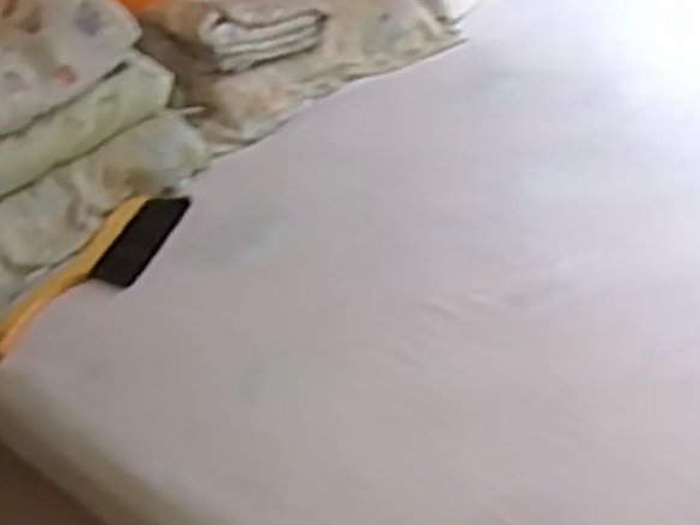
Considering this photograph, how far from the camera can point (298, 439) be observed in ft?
3.934

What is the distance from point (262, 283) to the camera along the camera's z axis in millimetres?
1358

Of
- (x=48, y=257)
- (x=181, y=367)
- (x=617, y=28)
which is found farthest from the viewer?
(x=617, y=28)

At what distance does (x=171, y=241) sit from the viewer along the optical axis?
1478mm

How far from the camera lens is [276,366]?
126.2cm

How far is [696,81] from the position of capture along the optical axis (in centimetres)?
161.2

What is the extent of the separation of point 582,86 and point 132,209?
83.6cm

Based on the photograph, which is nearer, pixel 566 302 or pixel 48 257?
pixel 566 302

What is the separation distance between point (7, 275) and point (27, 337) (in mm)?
99

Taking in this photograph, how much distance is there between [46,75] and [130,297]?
0.336 meters

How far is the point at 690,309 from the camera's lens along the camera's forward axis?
119.7 cm

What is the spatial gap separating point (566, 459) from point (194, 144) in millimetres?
858

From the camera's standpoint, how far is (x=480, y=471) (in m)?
1.058

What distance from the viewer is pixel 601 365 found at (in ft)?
3.846

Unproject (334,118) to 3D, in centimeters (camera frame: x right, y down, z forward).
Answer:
(-1.5, -24.7, 161.6)

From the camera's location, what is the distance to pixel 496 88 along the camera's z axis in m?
1.655

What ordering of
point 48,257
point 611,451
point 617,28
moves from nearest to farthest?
point 611,451 < point 48,257 < point 617,28

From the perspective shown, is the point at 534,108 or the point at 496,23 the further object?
the point at 496,23

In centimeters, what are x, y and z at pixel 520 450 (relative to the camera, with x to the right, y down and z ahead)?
(22.2, 24.6, 107.1)

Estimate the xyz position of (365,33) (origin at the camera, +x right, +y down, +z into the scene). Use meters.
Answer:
(0.044, -0.427, 1.741)

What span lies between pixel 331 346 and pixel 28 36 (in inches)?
25.03

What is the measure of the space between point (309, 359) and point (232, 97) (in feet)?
1.897

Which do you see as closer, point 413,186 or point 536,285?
point 536,285
